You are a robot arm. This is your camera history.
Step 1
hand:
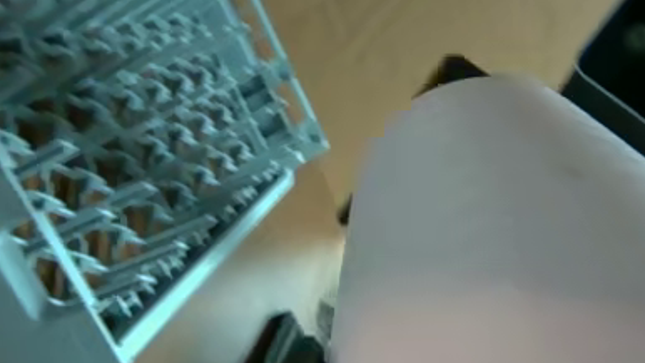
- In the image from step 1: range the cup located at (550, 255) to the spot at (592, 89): 5 inches
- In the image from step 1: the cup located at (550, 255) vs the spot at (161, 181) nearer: the cup located at (550, 255)
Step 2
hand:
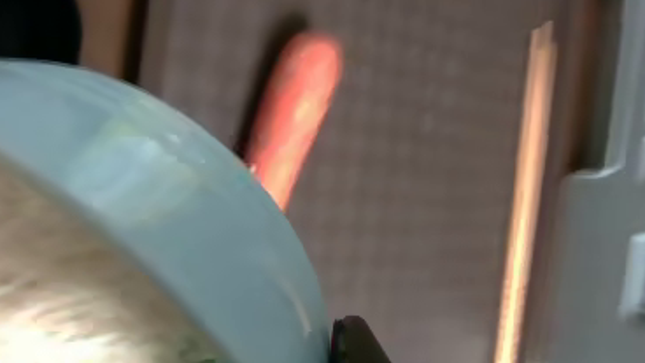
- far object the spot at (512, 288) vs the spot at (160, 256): the spot at (512, 288)
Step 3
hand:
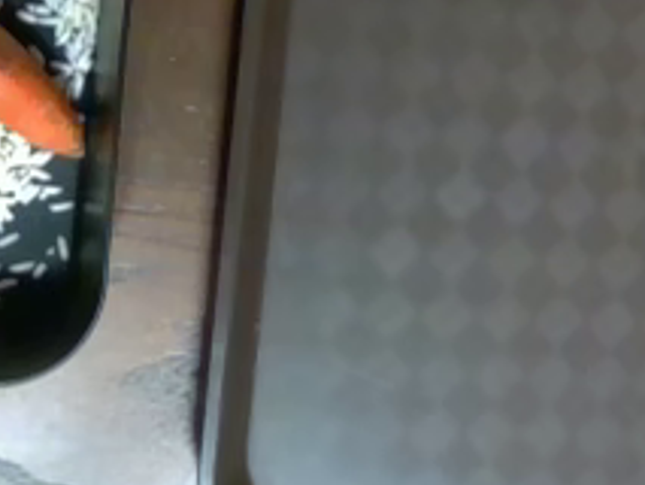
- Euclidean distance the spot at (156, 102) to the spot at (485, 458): 6 inches
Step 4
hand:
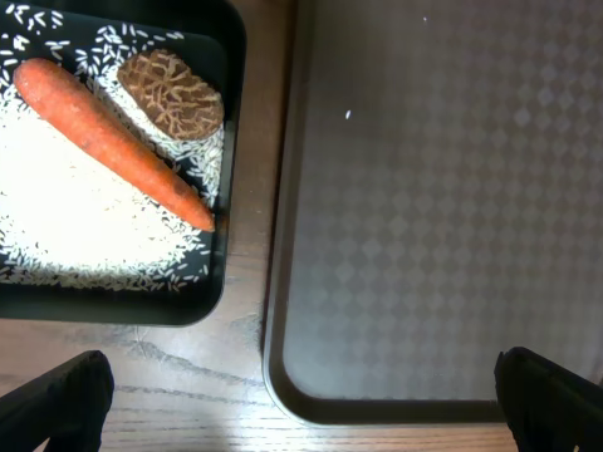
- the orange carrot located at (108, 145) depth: 9 inches
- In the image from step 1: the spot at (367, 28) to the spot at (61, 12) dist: 20 inches
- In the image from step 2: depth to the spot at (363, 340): 3 inches
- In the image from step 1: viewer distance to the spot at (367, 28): 35 inches
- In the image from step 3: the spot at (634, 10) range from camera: 11 inches
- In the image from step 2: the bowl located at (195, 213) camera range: 3 inches
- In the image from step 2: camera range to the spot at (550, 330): 17 inches
